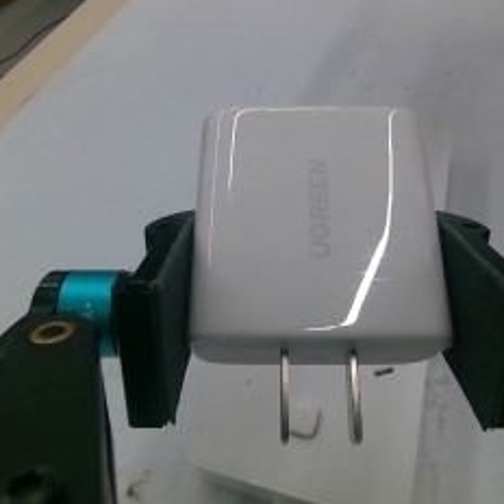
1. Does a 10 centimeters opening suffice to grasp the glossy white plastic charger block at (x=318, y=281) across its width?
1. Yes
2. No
1
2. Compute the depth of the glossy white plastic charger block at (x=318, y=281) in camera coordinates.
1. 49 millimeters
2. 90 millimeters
2
